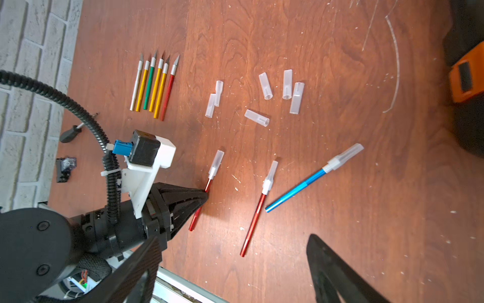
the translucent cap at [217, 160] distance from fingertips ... 20.2 centimeters
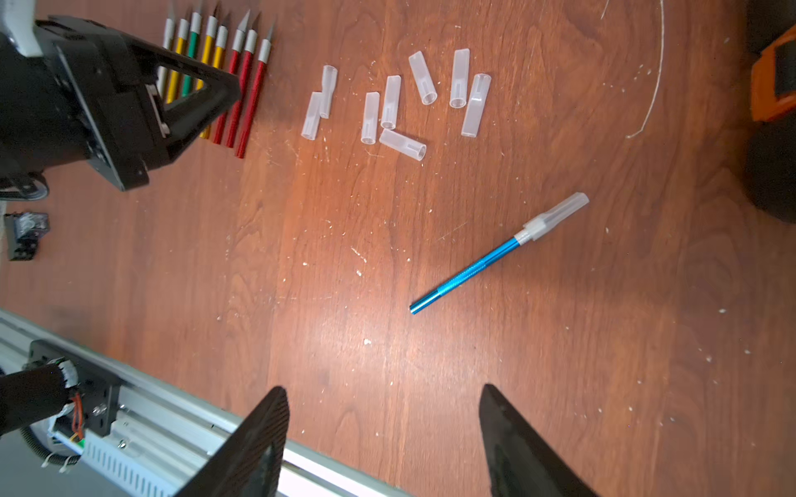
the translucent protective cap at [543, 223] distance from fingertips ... 16.1 centimeters
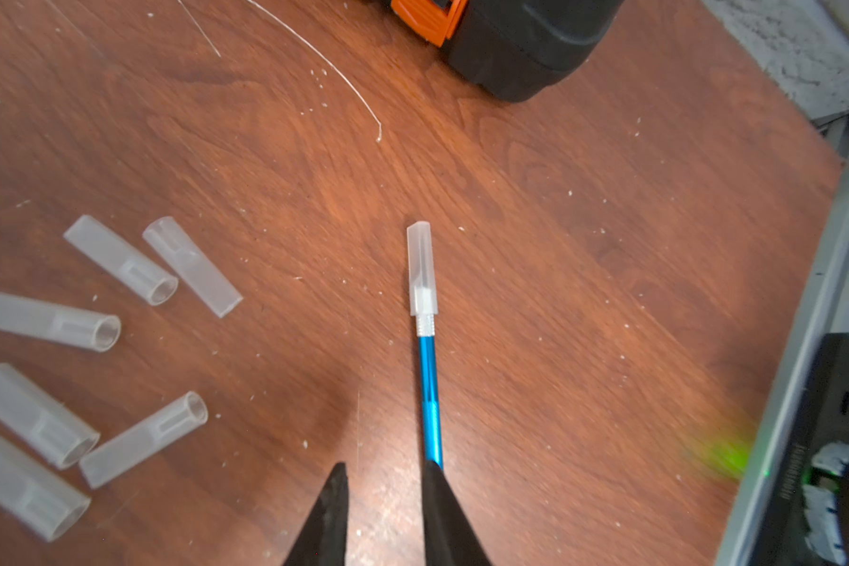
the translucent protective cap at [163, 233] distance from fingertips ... 12.1 centimeters
